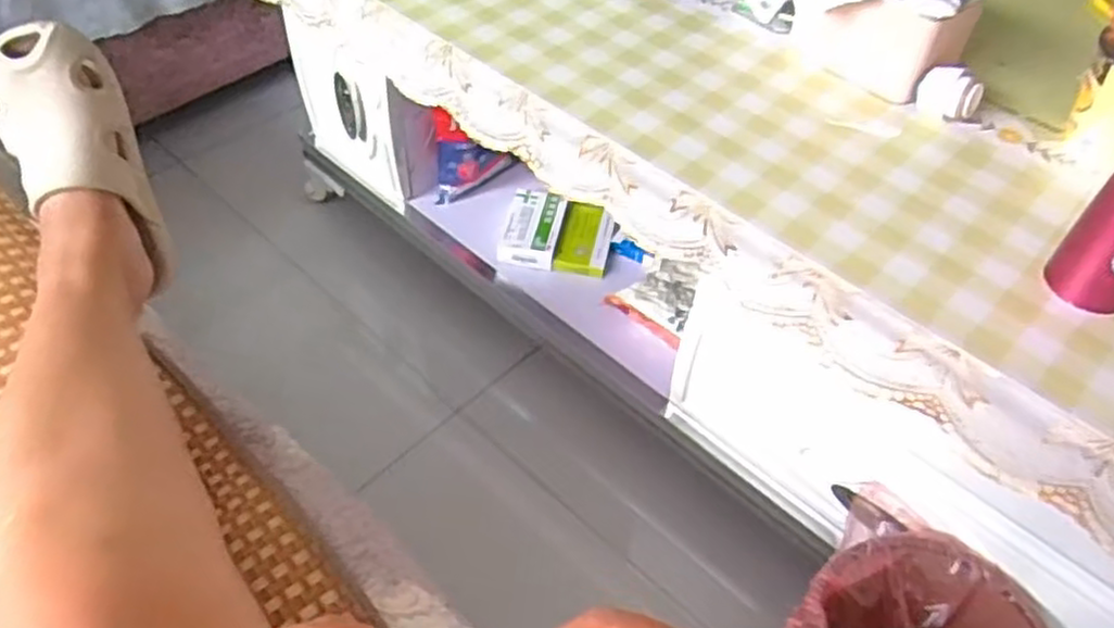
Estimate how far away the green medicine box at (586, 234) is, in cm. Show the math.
Edges: (591, 204), (577, 274)
Actual size ≈ 10.6 cm
Size in pixels = √((591 − 577)² + (274 − 204)²) = 71 px
Focal length ≈ 790 px
Distance = focal length × actual size ÷ size in pixels = 790 × 10.6 ÷ 71 = 117.9 cm
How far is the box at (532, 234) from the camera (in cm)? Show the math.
Edges: (541, 190), (522, 266)
Actual size ≈ 11.8 cm
Size in pixels = √((541 − 522)² + (266 − 190)²) = 78 px
Distance = focal length × actual size ÷ size in pixels = 790 × 11.8 ÷ 78 = 119.5 cm
